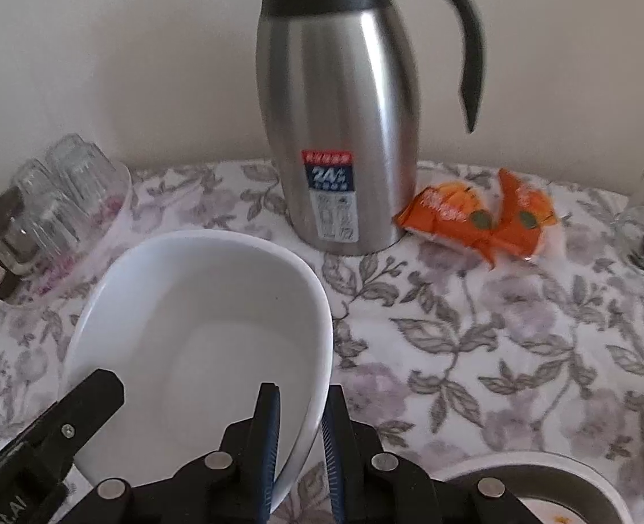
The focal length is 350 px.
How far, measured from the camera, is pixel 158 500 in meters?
0.06

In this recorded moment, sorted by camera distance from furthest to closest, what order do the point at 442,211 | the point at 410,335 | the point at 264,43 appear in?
the point at 442,211, the point at 410,335, the point at 264,43

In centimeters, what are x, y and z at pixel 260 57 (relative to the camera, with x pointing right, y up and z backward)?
(-4.0, 14.6, -21.5)

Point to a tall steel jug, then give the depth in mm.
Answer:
[335, 116], 225 mm

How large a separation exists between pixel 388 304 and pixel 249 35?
32.3 centimetres

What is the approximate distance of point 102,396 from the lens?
0.371ft

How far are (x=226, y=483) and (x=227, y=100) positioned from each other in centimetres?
43.1

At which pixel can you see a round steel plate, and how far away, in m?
(546,470), 0.146 m

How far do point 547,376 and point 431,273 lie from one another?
0.14 meters

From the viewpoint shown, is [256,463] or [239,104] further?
[239,104]

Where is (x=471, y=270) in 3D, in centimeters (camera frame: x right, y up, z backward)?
(13.8, -0.5, -30.2)

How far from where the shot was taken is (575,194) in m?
0.35

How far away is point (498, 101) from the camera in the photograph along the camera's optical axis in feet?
1.14

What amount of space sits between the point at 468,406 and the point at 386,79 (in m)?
0.24

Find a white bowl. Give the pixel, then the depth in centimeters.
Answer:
(204, 322), 16.7 centimeters

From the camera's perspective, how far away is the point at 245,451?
0.255 ft

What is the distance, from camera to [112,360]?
136 millimetres

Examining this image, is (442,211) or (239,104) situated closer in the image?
(442,211)

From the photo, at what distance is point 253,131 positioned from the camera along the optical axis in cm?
43.1

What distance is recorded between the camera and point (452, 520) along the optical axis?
0.06 m
